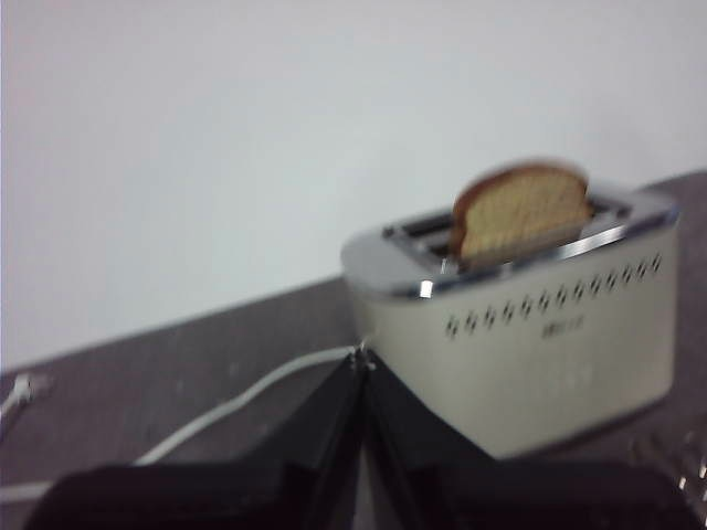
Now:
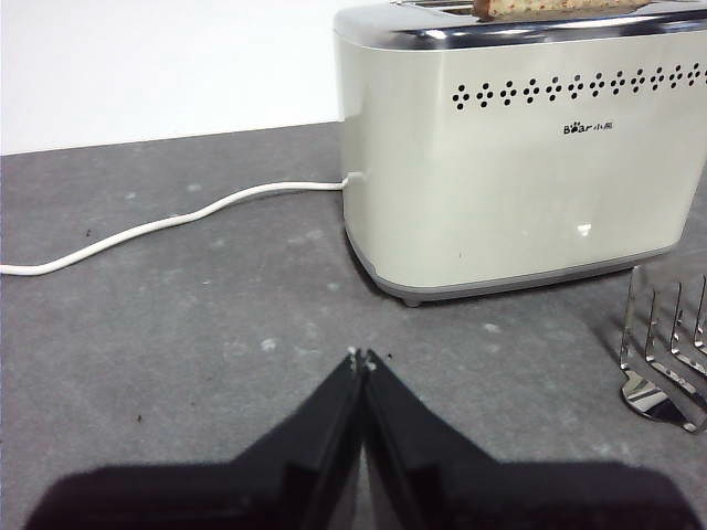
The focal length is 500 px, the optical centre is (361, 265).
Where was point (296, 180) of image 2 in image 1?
[322, 347]
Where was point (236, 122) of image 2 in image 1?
[262, 288]
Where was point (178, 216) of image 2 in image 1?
[225, 404]
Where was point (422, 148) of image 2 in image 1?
[429, 366]
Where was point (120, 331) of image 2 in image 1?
out of view
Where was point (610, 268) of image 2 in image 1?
[613, 424]
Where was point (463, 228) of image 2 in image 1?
[475, 419]
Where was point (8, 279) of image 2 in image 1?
hidden
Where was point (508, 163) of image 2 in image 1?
[502, 365]
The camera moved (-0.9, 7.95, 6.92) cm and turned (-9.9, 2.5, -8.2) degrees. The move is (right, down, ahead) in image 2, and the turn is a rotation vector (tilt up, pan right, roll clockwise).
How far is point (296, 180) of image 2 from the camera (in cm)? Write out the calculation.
In image 1: (322, 347)
Lens distortion: small
Corrected for the turn = (322, 347) rotated by (9.9, -2.5, 8.2) degrees = (296, 252)
Parallax in y = 252 − 180 = 72 px
Pixels from centre = 252 − 265 = -13 px
Depth = (focal length × move down − pixels from centre × move ahead) / parallax = (500 × 7.95 − (-13) × 6.92) / 72 = (3975 − (-89.96)) / 72 = 4064.96 / 72 = 56.5 cm
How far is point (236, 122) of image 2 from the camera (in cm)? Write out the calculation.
In image 1: (262, 288)
Lens distortion: small
Corrected for the turn = (262, 288) rotated by (9.9, -2.5, 8.2) degrees = (242, 185)
Parallax in y = 185 − 122 = 63 px
Pixels from centre = 185 − 265 = -80 px
Depth = (focal length × move down − pixels from centre × move ahead) / parallax = (500 × 7.95 − (-80) × 6.92) / 63 = (3975 − (-553.6)) / 63 = 4528.6 / 63 = 71.9 cm
